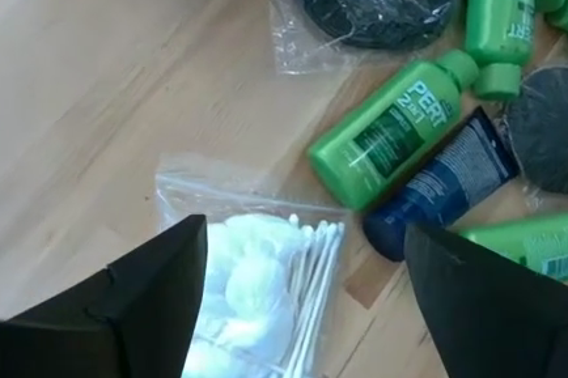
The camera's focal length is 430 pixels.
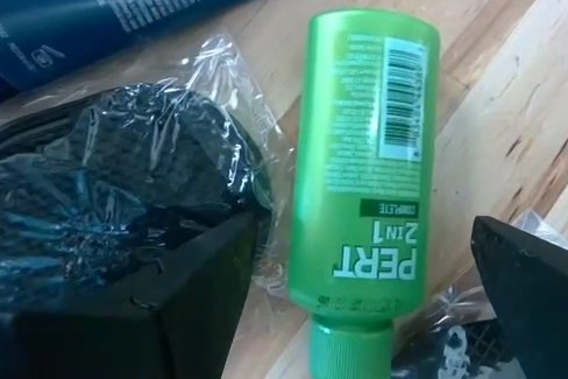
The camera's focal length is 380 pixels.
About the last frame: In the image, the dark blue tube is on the left.
